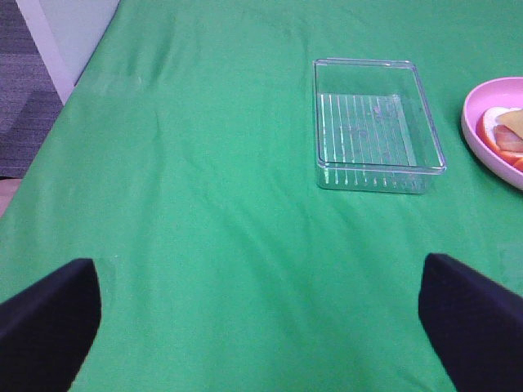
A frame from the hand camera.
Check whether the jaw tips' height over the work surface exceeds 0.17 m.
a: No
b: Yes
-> b
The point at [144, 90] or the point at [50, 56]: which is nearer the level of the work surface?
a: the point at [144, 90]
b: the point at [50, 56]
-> a
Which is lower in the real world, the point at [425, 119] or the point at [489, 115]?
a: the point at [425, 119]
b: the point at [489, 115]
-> b
